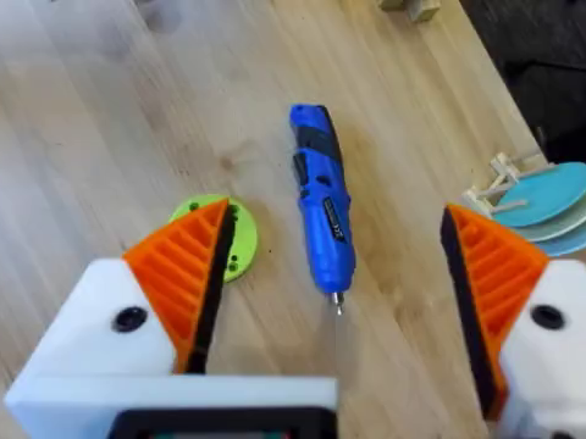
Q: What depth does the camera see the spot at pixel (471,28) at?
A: 23.8 inches, roughly.
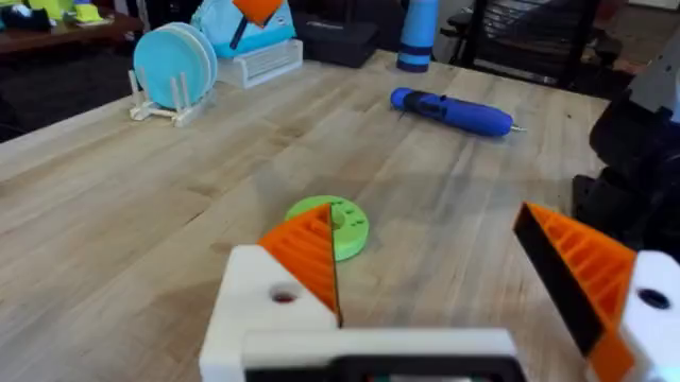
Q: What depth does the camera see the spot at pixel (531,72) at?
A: 65.2 inches, roughly.
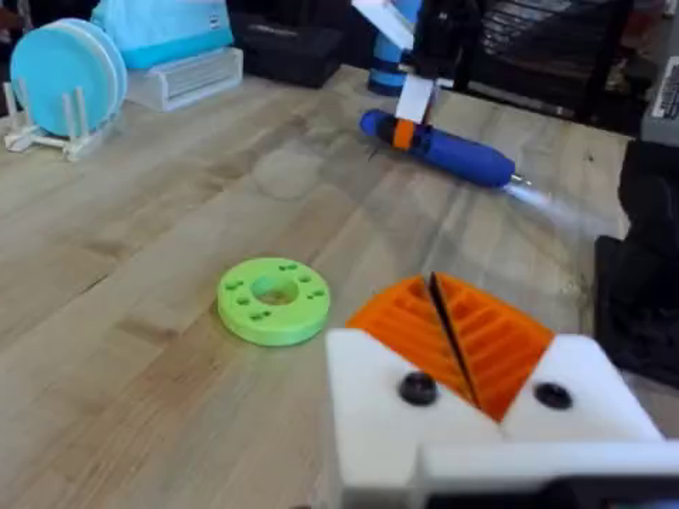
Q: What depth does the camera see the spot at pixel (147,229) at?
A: 18.7 inches, roughly.
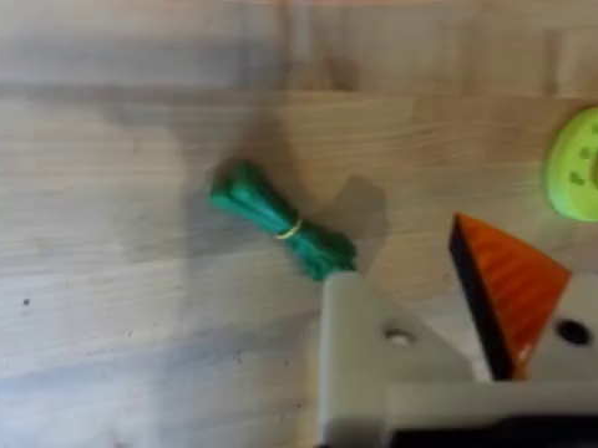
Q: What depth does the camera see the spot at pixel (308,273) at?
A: 11.4 inches, roughly.
